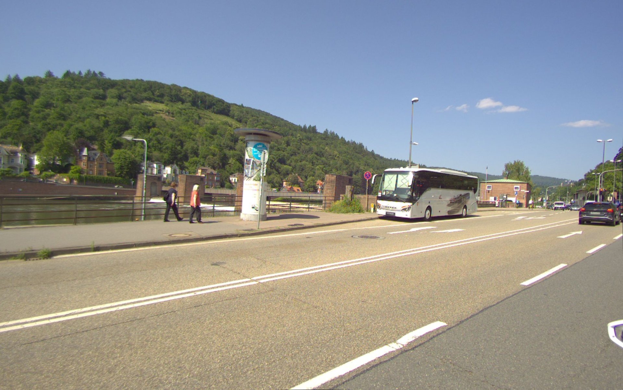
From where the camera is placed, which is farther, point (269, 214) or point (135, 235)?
point (269, 214)

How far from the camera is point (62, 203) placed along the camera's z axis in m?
11.7

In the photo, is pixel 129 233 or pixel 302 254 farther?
pixel 129 233

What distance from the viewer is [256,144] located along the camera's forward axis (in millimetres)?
15632

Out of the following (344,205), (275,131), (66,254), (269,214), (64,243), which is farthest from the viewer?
(344,205)

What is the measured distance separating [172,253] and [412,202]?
15719mm

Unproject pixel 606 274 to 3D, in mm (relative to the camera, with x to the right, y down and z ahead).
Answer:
(6142, 1553, 6715)

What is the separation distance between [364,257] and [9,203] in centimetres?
1164

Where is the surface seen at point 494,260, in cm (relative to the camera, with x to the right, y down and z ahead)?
(450, 151, 796)

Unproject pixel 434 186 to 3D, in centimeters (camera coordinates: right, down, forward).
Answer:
(876, -78, 2310)

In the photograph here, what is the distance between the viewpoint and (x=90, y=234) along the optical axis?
990 centimetres

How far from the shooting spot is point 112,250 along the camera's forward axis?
872 centimetres

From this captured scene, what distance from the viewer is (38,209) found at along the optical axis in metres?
11.1

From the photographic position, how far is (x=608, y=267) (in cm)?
737

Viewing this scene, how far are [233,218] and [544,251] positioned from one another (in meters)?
12.4

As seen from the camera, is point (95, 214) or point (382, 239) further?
point (95, 214)

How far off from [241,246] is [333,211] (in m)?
13.7

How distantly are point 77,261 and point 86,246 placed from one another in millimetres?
1242

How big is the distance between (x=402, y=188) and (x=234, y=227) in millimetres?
14125

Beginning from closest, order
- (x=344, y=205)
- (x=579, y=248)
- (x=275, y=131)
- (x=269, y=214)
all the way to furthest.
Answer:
(x=579, y=248) → (x=275, y=131) → (x=269, y=214) → (x=344, y=205)

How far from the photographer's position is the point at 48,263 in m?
7.10

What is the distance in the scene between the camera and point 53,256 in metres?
7.73

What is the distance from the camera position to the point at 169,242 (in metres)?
10.0
